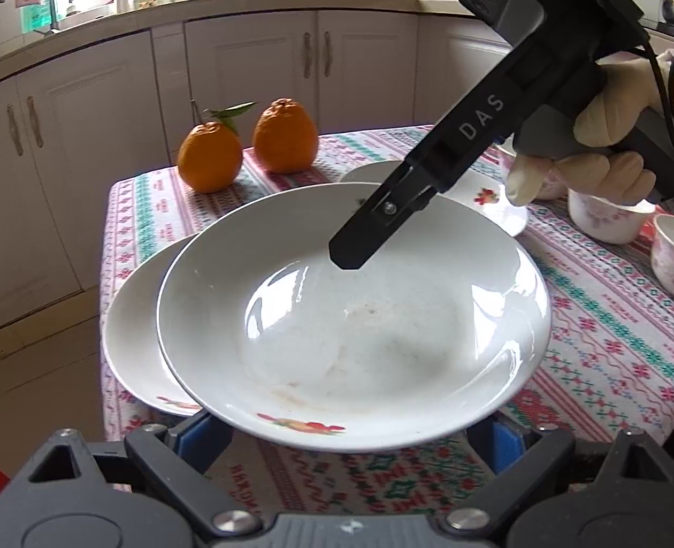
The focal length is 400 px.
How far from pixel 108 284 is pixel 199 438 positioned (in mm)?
261

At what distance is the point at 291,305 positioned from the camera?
0.193 meters

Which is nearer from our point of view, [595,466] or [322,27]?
[595,466]

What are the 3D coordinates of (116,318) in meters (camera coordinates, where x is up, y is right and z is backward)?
(-0.026, -0.141, -0.225)

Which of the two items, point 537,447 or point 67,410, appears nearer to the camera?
point 537,447

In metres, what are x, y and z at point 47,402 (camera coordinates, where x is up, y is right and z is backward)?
(-0.331, -0.808, -0.845)

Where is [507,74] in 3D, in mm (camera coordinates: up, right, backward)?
(75, 61, -124)

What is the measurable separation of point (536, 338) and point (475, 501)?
93 millimetres

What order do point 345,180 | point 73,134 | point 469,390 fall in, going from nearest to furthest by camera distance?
point 469,390 < point 345,180 < point 73,134

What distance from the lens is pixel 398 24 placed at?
1116mm

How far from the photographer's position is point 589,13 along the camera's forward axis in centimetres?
12.0

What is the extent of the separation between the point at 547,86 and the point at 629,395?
20.3 centimetres

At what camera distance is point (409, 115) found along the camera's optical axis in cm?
134.6

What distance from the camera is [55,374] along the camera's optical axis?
923mm

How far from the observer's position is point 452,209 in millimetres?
213

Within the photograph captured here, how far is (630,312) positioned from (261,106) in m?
1.066

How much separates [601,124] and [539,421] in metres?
0.164

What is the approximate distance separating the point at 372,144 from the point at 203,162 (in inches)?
10.78

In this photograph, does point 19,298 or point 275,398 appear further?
point 19,298

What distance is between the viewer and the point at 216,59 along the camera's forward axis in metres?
0.934

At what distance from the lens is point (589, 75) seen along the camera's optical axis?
14.8cm

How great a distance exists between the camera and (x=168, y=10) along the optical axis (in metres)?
0.771

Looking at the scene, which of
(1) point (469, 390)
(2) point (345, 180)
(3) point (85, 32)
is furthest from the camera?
(3) point (85, 32)
